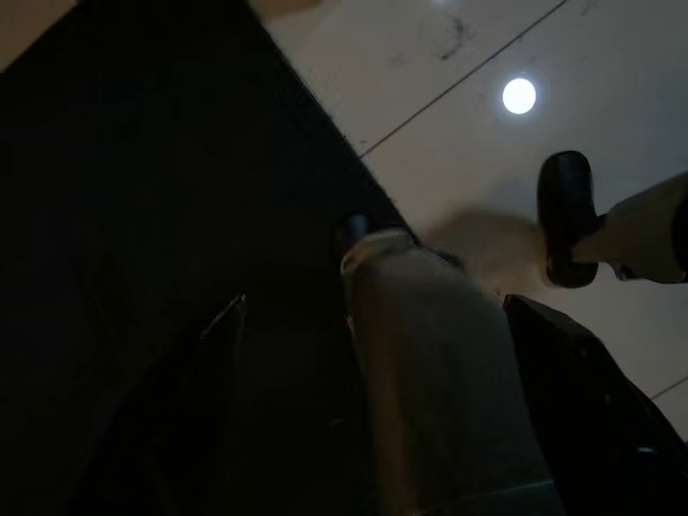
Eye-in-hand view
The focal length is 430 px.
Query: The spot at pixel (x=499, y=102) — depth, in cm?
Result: Approximately 58.7 cm.
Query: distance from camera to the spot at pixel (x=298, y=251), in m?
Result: It's roughly 0.618 m from the lens.
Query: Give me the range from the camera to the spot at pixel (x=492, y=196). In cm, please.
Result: Estimated at 61.0 cm.
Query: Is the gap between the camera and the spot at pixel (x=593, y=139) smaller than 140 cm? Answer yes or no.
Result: Yes
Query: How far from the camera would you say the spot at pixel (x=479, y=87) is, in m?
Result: Maybe 0.584 m.
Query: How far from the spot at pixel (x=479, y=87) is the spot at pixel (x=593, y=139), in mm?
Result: Roughly 175 mm in a straight line.
